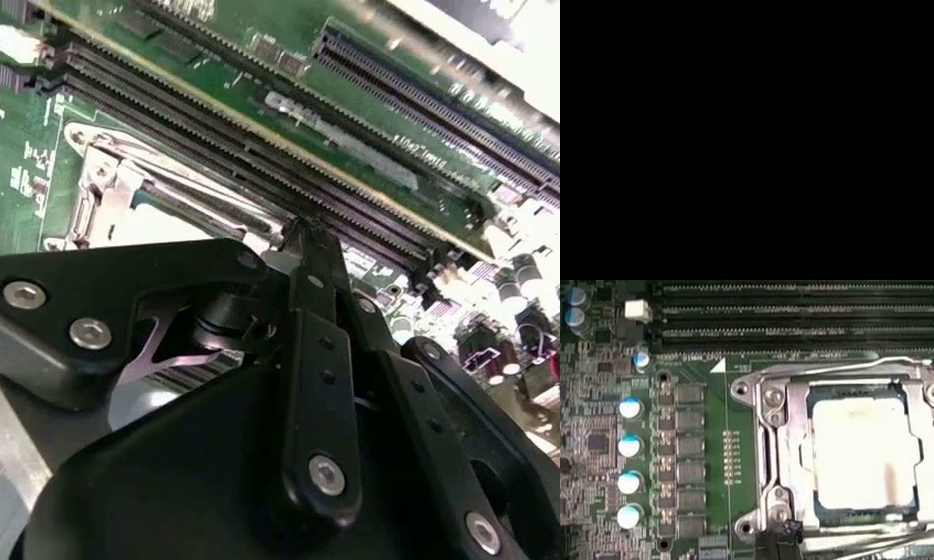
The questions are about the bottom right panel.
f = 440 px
In this photo, does the CPU socket at pixel [854, 448] lie less than 0.1 m from the point the shot was taken from?
Answer: No
Please compare the spot at [779, 363] and the spot at [784, 558] and say which is nearer to the camera.
Answer: The spot at [784, 558]
0.1 m — is the spot at [878, 364] closer than that to the camera?
Answer: No
Report the depth value at the motherboard at pixel [594, 441].
Answer: Roughly 0.177 m
